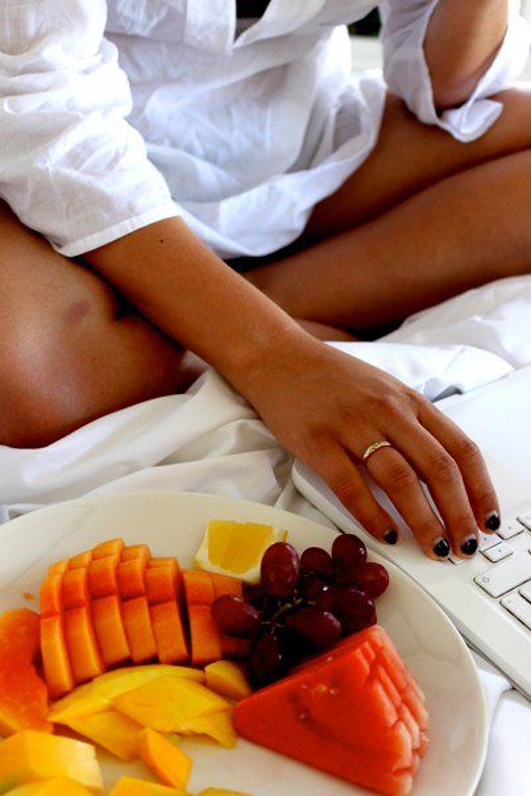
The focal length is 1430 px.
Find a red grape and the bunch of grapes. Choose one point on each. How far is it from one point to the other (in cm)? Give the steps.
Red grape: pixel (315, 627), depth ~ 83.6 cm
Bunch of grapes: pixel (302, 604), depth ~ 86.7 cm
Gap across the image ~ 1.2 cm
Depth gap = 86.7 - 83.6 = 3.1 cm
Distance = sqrt(gap across the image**2 + depth gap**2) = sqrt(1.2**2 + 3.1**2) = 3.3 cm
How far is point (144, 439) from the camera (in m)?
1.027
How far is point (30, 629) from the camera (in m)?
0.864
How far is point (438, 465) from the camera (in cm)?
94.3
